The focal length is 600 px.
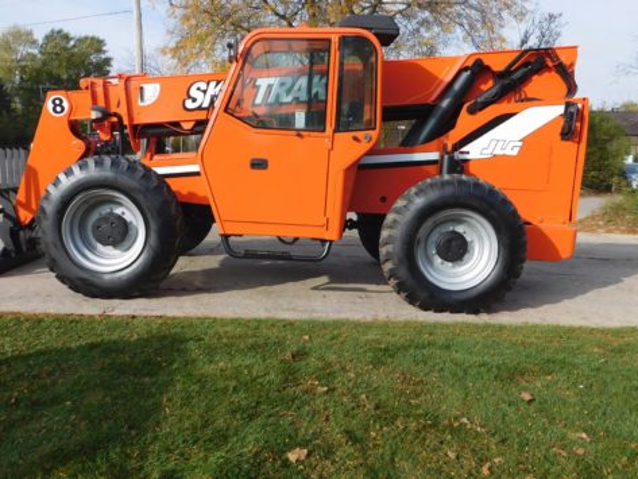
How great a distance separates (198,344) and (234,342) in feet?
0.84

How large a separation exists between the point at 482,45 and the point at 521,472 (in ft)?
55.7

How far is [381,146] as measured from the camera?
21.5 ft

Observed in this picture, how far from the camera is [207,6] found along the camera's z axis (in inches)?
679

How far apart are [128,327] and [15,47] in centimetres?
8527

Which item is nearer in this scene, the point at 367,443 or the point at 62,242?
the point at 367,443

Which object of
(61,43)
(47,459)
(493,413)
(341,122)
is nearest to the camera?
(47,459)

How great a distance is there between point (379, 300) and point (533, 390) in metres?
2.35

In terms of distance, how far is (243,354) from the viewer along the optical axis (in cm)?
418

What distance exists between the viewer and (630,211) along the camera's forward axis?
12.9 metres

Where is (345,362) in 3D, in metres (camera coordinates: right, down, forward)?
(0.18, 0.84, 4.15)

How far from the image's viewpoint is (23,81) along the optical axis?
75221 millimetres

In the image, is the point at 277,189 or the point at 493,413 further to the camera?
the point at 277,189

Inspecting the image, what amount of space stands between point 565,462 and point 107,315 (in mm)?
3657

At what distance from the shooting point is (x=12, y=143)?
171ft

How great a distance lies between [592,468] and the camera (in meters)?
3.06

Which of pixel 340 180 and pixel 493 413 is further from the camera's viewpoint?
pixel 340 180

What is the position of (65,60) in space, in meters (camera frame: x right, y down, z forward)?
(-32.97, -23.33, 77.20)

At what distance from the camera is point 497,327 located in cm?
523

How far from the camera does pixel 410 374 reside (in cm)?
402

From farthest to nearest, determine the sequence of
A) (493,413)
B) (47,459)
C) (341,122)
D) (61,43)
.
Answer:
(61,43)
(341,122)
(493,413)
(47,459)

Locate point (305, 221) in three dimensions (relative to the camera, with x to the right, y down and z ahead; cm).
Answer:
(-13, -17, 573)

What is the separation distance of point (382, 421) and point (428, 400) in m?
0.41
